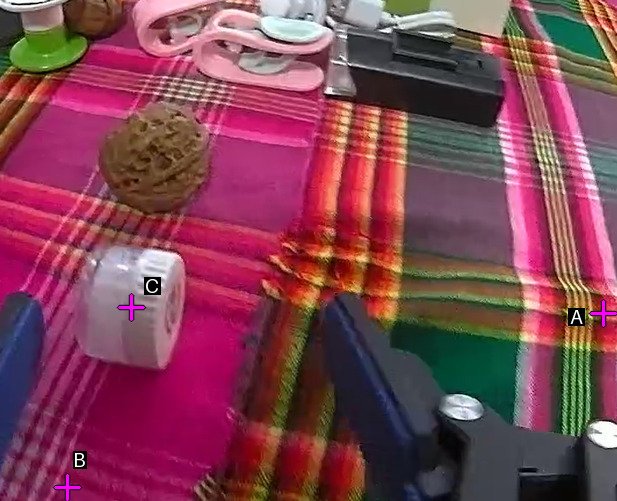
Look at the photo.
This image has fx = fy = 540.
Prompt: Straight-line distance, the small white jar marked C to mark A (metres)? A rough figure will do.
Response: The 3D distance between the small white jar marked C and mark A comes to 0.13m.

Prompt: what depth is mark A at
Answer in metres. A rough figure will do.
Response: Measured from the camera, mark A is 0.14m away.

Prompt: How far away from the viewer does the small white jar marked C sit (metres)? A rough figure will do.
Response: The small white jar marked C has a depth from the camera of 0.10m.

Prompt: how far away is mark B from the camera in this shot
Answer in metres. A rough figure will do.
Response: The camera depth at mark B is 0.10m.

